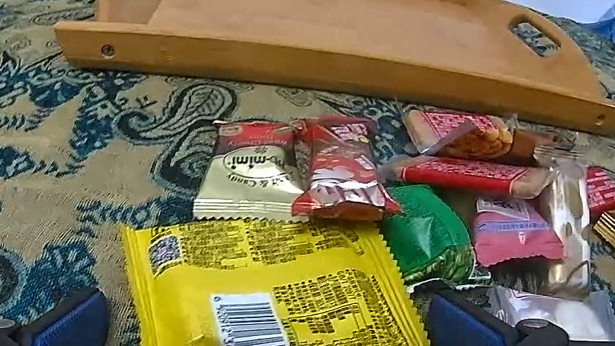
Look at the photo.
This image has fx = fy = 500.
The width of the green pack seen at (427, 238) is 31mm.
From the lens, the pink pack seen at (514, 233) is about 175mm away.
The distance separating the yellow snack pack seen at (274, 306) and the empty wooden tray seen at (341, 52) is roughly 162mm.
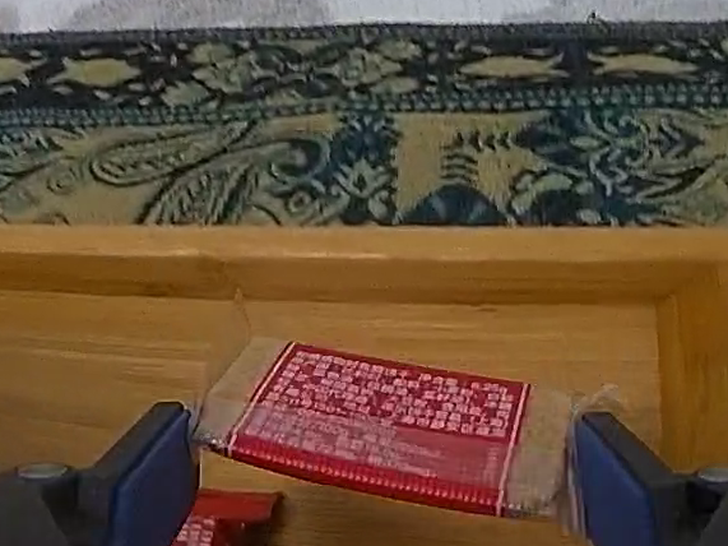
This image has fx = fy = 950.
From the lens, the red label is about 147mm away.
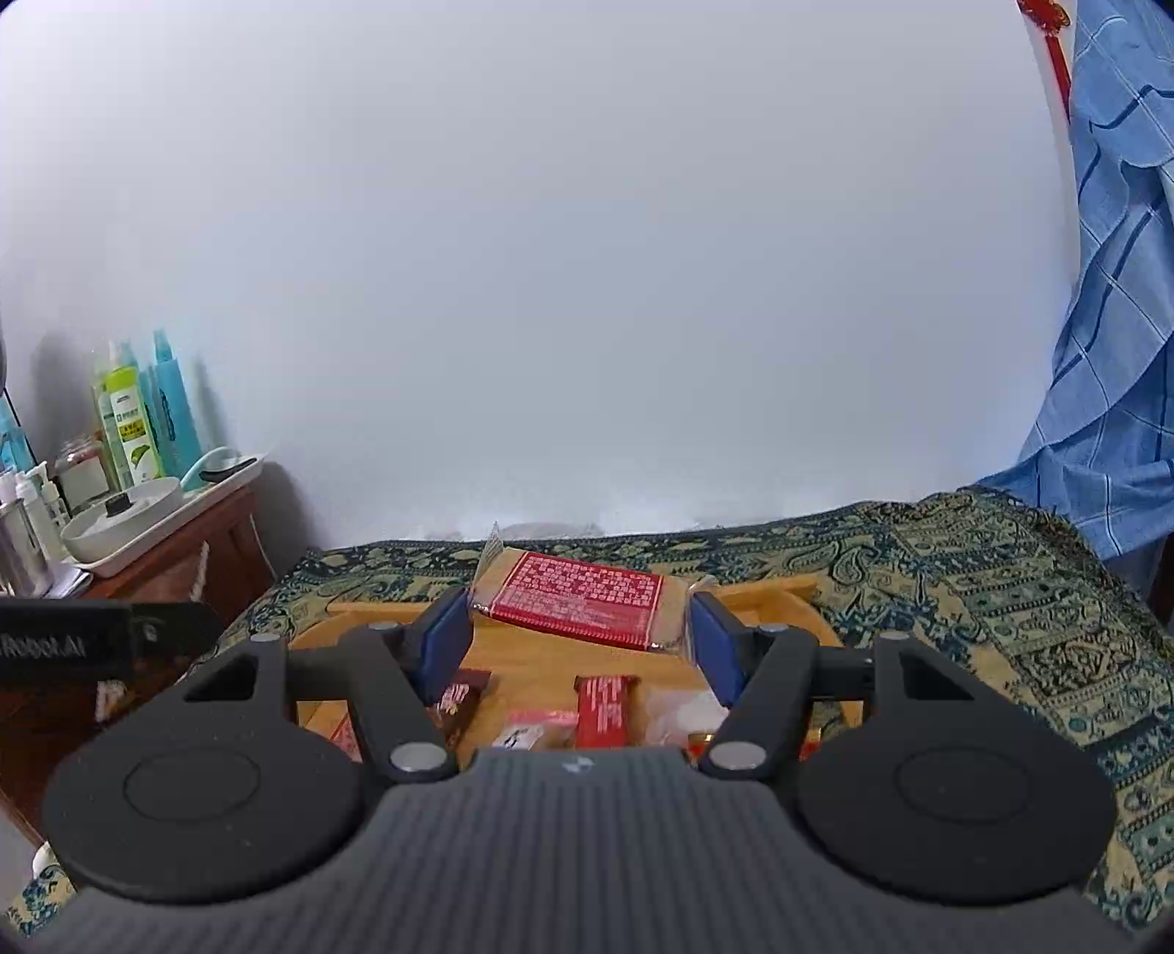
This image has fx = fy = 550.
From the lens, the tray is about 364mm away.
